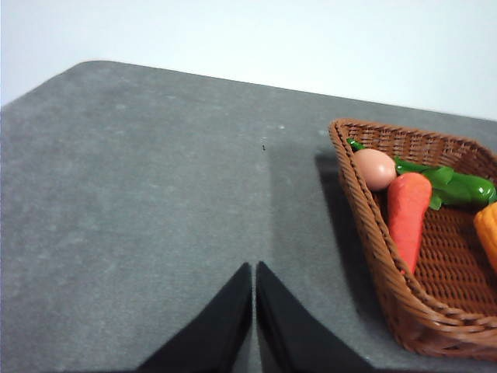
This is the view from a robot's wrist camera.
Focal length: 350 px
Q: How far must the fingertips go to be at the egg near (375, 169) in centimetres? Number only.
A: 28.7
Q: Is the separation between the basket near (365, 193) and the tool tip below 10cm? Reply YES or NO.
A: NO
